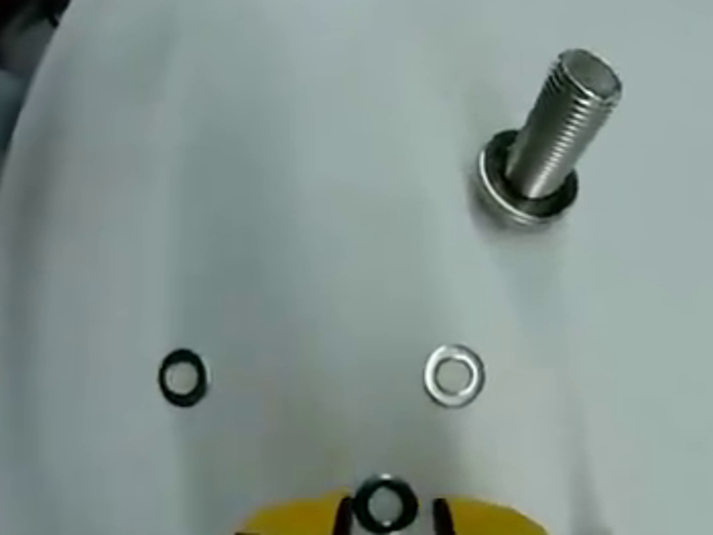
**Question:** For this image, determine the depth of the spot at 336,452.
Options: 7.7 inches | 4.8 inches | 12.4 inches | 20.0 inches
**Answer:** 4.8 inches

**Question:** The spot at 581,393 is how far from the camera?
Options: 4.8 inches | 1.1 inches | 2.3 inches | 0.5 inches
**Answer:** 4.8 inches

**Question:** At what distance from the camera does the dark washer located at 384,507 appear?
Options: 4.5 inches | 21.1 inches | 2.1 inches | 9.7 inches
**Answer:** 4.5 inches

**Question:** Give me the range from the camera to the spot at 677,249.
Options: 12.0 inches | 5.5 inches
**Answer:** 5.5 inches

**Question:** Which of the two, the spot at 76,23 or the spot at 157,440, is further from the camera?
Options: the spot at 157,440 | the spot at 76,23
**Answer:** the spot at 76,23

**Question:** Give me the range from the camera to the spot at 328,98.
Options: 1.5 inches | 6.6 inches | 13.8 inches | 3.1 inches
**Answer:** 6.6 inches

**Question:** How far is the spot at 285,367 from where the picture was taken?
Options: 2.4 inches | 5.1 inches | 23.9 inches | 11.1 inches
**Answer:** 5.1 inches

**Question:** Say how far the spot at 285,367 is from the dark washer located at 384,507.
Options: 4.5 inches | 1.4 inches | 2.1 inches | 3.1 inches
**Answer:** 2.1 inches

